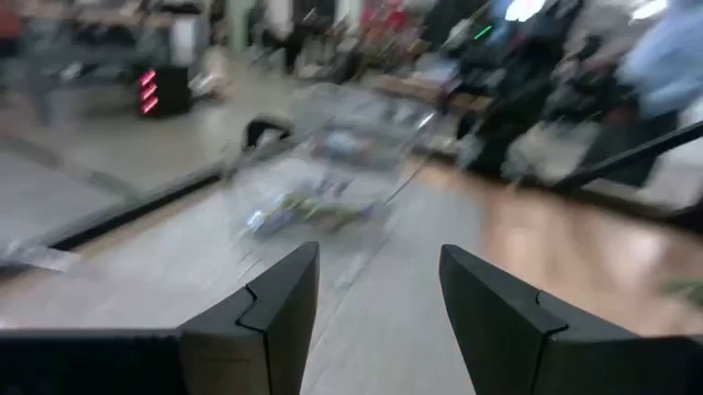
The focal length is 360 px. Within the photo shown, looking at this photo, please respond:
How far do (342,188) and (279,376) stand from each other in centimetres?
50.0

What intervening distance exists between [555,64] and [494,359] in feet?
1.833

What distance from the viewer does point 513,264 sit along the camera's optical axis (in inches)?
17.62

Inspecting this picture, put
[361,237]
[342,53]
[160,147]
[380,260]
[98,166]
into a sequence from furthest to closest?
[342,53]
[160,147]
[98,166]
[361,237]
[380,260]

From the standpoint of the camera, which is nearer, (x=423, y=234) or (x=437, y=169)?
(x=423, y=234)

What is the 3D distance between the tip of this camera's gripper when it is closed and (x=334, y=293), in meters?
0.254

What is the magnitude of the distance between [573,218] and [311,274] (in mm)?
652

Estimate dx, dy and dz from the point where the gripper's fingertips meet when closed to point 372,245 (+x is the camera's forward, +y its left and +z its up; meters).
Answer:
(0.328, -0.013, -0.035)

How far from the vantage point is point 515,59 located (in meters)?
0.525

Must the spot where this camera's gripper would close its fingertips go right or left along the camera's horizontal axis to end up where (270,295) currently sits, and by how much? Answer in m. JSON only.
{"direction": "left", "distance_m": 0.027}

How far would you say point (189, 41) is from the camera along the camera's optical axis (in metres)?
3.945

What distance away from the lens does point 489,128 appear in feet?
2.279

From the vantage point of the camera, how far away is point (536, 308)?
67 millimetres

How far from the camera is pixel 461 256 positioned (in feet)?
0.311

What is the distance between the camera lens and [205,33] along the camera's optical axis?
4534 mm

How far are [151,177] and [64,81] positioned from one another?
151.6 centimetres

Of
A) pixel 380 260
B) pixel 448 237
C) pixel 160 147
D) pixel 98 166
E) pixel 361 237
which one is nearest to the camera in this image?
pixel 380 260

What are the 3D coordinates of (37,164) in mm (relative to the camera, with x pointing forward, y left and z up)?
(2174, 1955, 229)

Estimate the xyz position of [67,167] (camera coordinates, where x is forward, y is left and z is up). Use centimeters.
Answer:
(219.3, 178.6, 21.0)

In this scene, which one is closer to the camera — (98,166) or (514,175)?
(514,175)

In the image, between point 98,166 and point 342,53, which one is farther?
point 342,53

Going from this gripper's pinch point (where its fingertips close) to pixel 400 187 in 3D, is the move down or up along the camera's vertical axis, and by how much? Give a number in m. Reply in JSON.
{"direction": "up", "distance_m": 0.043}

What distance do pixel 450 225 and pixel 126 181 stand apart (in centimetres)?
225.2

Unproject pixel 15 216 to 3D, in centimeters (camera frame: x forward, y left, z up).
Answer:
(169.4, 162.8, -7.6)

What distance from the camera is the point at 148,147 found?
8.737 ft

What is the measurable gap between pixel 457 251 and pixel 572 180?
2.320 ft

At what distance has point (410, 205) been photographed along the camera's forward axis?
554 millimetres
